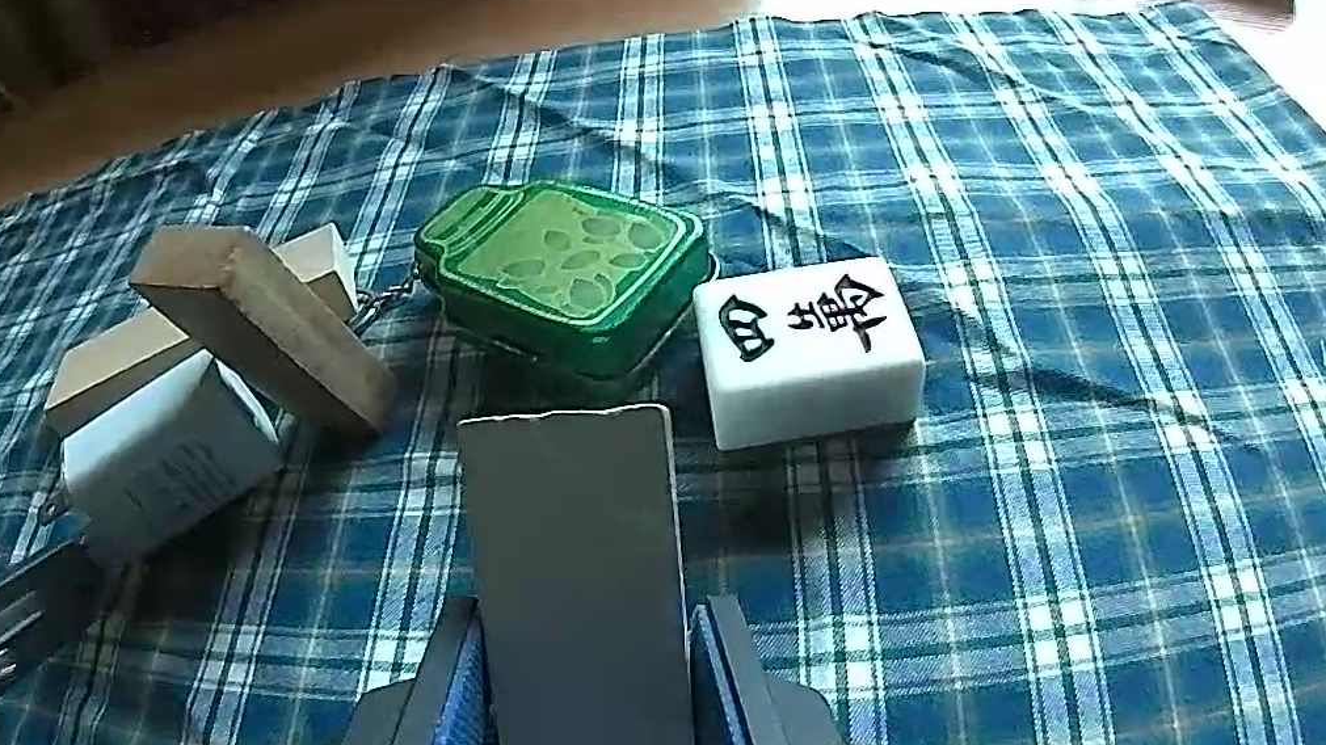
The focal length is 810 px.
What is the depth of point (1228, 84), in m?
0.189
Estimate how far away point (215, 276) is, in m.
0.124
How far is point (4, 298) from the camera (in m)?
0.261
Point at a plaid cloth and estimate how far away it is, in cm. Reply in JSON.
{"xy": [1208, 543], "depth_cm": 11.4}
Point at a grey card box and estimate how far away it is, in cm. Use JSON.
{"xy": [575, 520], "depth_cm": 11.0}
